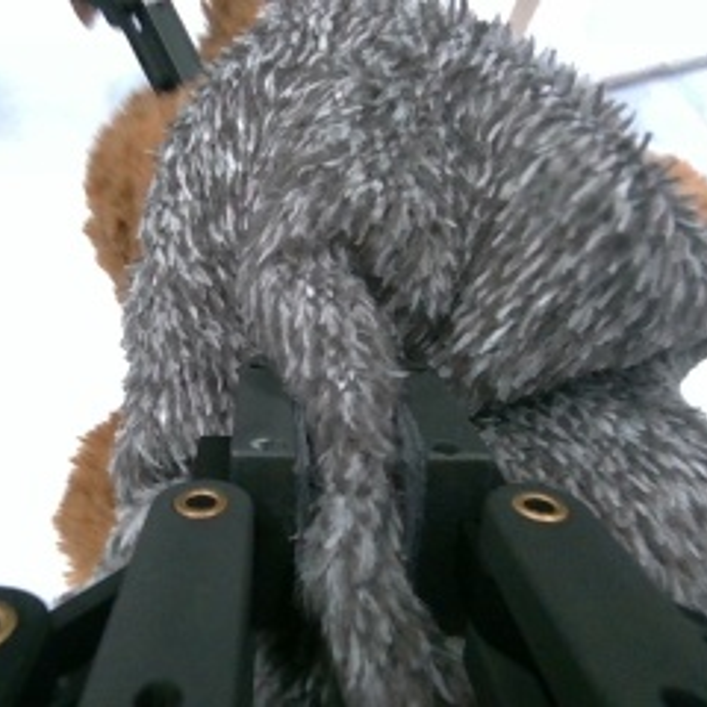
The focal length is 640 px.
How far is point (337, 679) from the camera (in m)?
0.071
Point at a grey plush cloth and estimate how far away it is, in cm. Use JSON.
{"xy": [416, 207], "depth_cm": 9.4}
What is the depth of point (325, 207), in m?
0.093
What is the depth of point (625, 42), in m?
0.365
